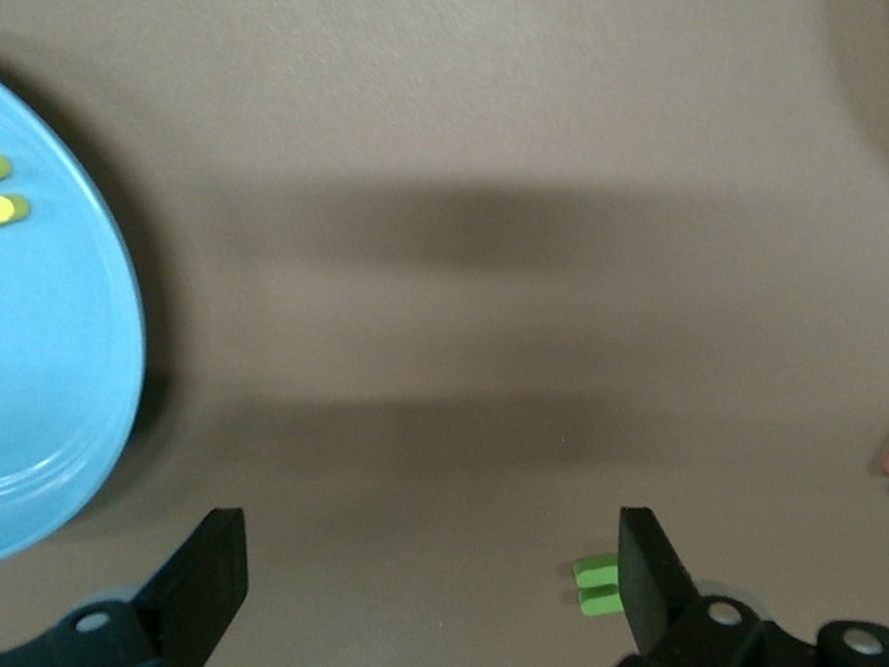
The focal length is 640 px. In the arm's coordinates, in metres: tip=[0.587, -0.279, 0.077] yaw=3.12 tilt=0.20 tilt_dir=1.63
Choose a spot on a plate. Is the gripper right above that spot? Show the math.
Plate: pixel (46, 335)
Spot straight below the gripper: (443, 380)
Error right in the image ≈ -0.145 m
Error up in the image ≈ 0.024 m
Image right, in the arm's axes = (cos(yaw), sin(yaw)) = (cos(3.12), sin(3.12)) = (-1.000, 0.022)
Image up, in the arm's axes = (-sin(yaw), cos(yaw)) = (-0.022, -1.000)
Move = error right * image right + error up * image up = -0.145 * (-1.000, 0.022) + 0.024 * (-0.022, -1.000) = (0.144, -0.027) m
New position = tip + move = (0.587, -0.279) + (0.144, -0.027) = (0.731, -0.306) m
Distance to move = sqrt(0.144^2 + (-0.027)^2) = 0.147 m
Lined up (within 0.02 m)? 0.147 >= 0.02, so no
